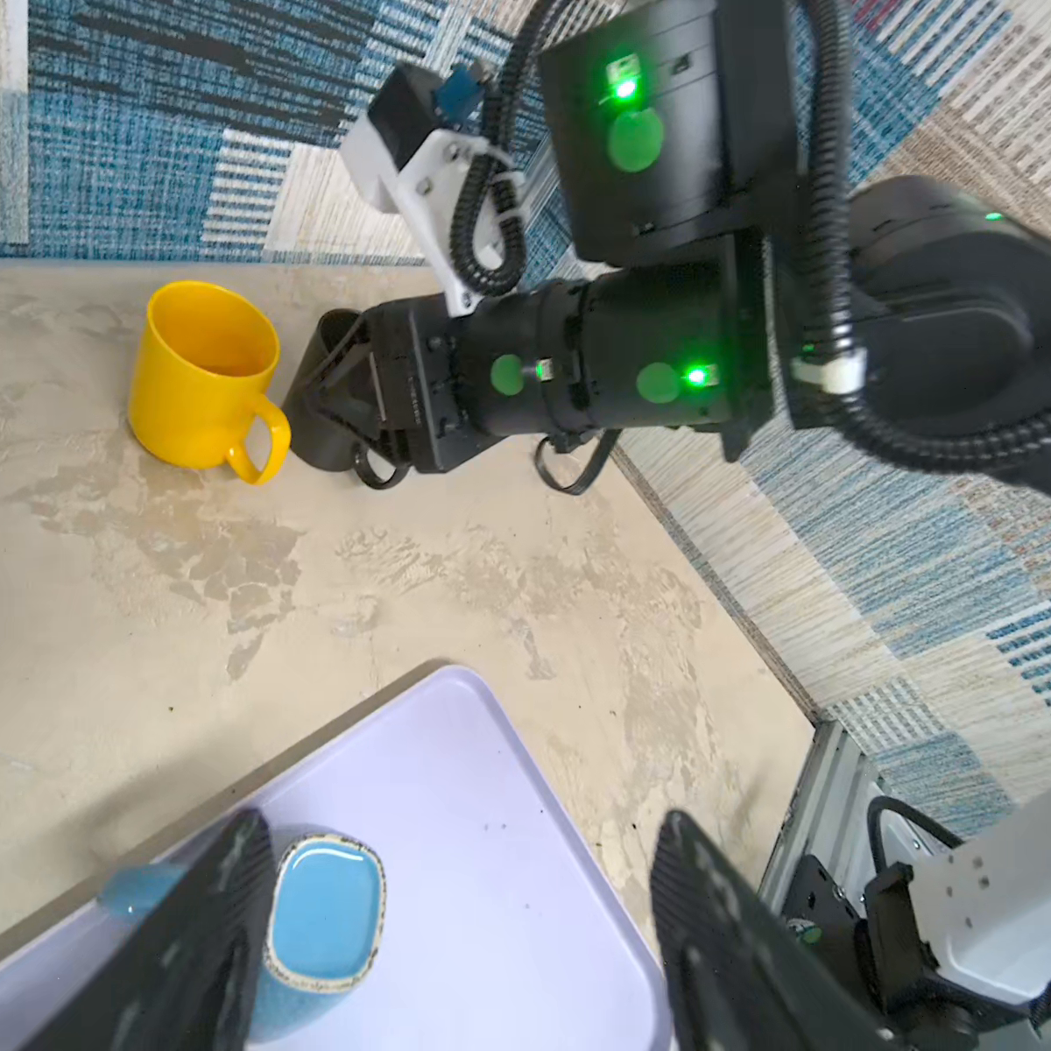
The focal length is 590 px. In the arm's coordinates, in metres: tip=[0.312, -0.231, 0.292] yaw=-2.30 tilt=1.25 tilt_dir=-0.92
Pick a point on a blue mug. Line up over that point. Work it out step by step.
Blue mug: pixel (325, 909)
Spot straight below the gripper: (179, 990)
Gap right in the image ≈ 0.032 m
Gap up in the image ≈ 0.019 m
Image right, in the arm's axes = (cos(yaw), sin(yaw)) = (cos(-2.30), sin(-2.30)) = (-0.666, -0.746)
Image up, in the arm's axes = (-sin(yaw), cos(yaw)) = (0.746, -0.666)
Move = gap right × image right + gap up × image up = 0.032 × (-0.666, -0.746) + 0.019 × (0.746, -0.666) = (-0.007, -0.037) m
New position = tip + move = (0.312, -0.231) + (-0.007, -0.037) = (0.305, -0.268) m
Length of the move = √((-0.007)² + (-0.037)²) = 0.038 m
Already lined up (within 0.02 m)? 0.038 ≥ 0.02, so no
